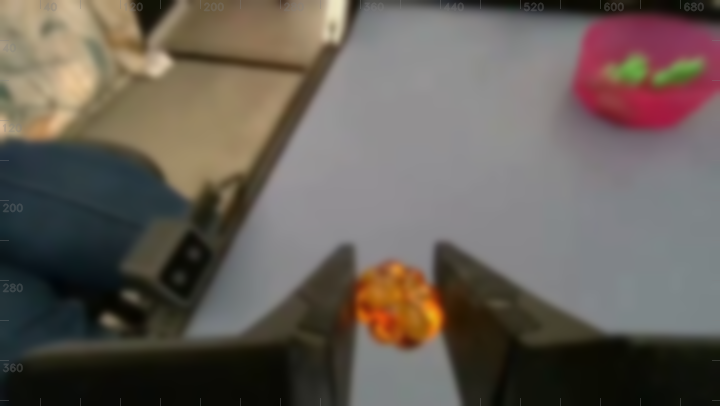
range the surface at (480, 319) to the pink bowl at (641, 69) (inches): 15.7
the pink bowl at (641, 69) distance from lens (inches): 13.9
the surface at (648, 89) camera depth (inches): 13.8
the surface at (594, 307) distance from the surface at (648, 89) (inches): 9.3
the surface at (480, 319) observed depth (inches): 2.8
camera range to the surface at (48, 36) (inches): 61.1
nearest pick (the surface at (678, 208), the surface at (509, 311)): surface at (509, 311)
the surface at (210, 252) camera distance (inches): 10.6
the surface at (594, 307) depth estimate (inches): 9.6
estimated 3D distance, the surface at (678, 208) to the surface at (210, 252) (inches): 13.8
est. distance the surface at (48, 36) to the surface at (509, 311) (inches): 83.7
